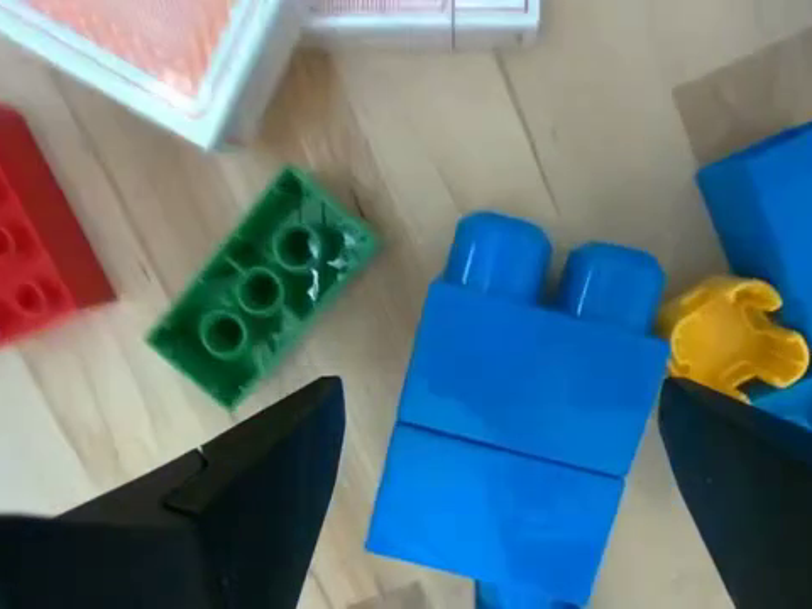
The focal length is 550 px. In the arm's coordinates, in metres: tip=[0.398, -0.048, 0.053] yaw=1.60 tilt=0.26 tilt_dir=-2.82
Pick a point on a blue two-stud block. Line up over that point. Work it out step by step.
Blue two-stud block: pixel (515, 406)
Spot straight below the gripper: (508, 375)
Error right in the picture ~ 0.002 m
Error up in the picture ~ -0.009 m
Picture right, in the arm's axes = (cos(yaw), sin(yaw)) = (cos(1.60), sin(1.60)) = (-0.029, 1.000)
Picture up, in the arm's axes = (-sin(yaw), cos(yaw)) = (-1.000, -0.029)
Move = error right * picture right + error up * picture up = 0.002 * (-0.029, 1.000) + (-0.009) * (-1.000, -0.029) = (0.009, 0.002) m
Goal = tip + move = (0.398, -0.048) + (0.009, 0.002) = (0.407, -0.046) m
Length of the move = sqrt(0.009**2 + 0.002**2) = 0.009 m
Lined up to begin with (within 0.02 m)? 0.009 < 0.02, so yes
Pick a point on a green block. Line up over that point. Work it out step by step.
Green block: pixel (261, 288)
Spot straight below the gripper: (508, 375)
Error right in the picture ~ -0.068 m
Error up in the picture ~ 0.021 m
Picture right, in the arm's axes = (cos(yaw), sin(yaw)) = (cos(1.60), sin(1.60)) = (-0.029, 1.000)
Picture up, in the arm's axes = (-sin(yaw), cos(yaw)) = (-1.000, -0.029)
Move = error right * picture right + error up * picture up = -0.068 * (-0.029, 1.000) + 0.021 * (-1.000, -0.029) = (-0.019, -0.069) m
Goal = tip + move = (0.398, -0.048) + (-0.019, -0.069) = (0.379, -0.117) m
Length of the move = sqrt((-0.019)**2 + (-0.069)**2) = 0.072 m
Lined up to begin with (within 0.02 m)? 0.072 >= 0.02, so no
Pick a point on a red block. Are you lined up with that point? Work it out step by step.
Red block: pixel (7, 222)
Spot straight below the gripper: (508, 375)
Error right in the picture ~ -0.139 m
Error up in the picture ~ 0.040 m
Picture right, in the arm's axes = (cos(yaw), sin(yaw)) = (cos(1.60), sin(1.60)) = (-0.029, 1.000)
Picture up, in the arm's axes = (-sin(yaw), cos(yaw)) = (-1.000, -0.029)
Move = error right * picture right + error up * picture up = -0.139 * (-0.029, 1.000) + 0.040 * (-1.000, -0.029) = (-0.036, -0.140) m
Goal = tip + move = (0.398, -0.048) + (-0.036, -0.140) = (0.362, -0.188) m
Length of the move = sqrt((-0.036)**2 + (-0.140)**2) = 0.145 m
Lined up (within 0.02 m)? 0.145 >= 0.02, so no
